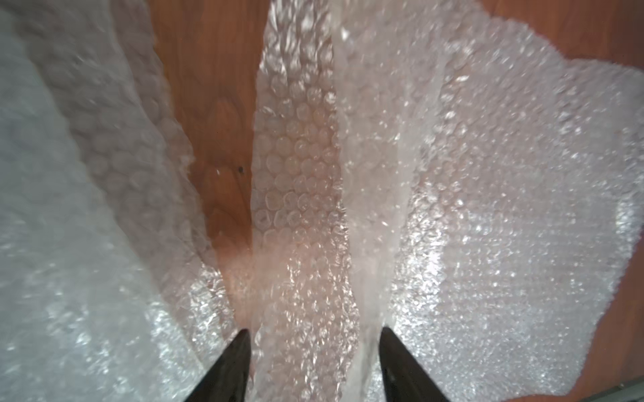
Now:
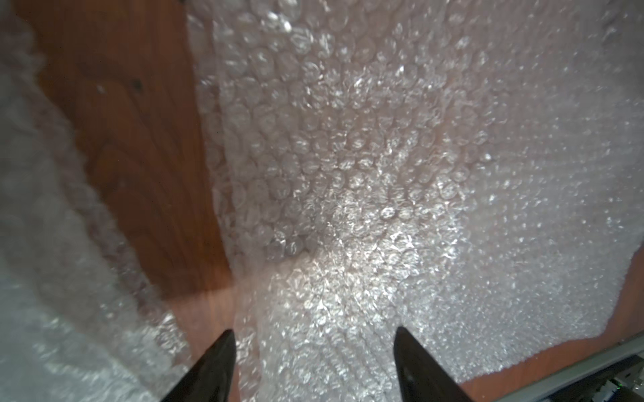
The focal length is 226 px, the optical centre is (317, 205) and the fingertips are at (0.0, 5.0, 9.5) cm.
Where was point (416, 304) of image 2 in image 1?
[395, 323]
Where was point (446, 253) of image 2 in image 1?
[421, 275]
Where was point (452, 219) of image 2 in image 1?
[427, 247]
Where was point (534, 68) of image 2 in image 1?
[504, 143]
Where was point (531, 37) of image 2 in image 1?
[502, 120]
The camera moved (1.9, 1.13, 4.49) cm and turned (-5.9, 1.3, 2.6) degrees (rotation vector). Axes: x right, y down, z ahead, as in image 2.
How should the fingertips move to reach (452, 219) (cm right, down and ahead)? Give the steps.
Match in image 1: (427, 247)
Lens distortion: small, but non-square pixels can throw off triangulation
Estimated depth ~ 14.3 cm
Right of the camera = (x - centre x) * depth / focal length = (452 - 317) * 14.3 / 226 = 8.5 cm
Down from the camera = (y - centre y) * depth / focal length = (219 - 205) * 14.3 / 226 = 0.9 cm
Offset = (right, down, depth) - fingertips = (8.5, 0.9, 14.3) - (0.0, 5.0, 9.5) = (8.5, -4.1, 4.8) cm
Between the fingers? no
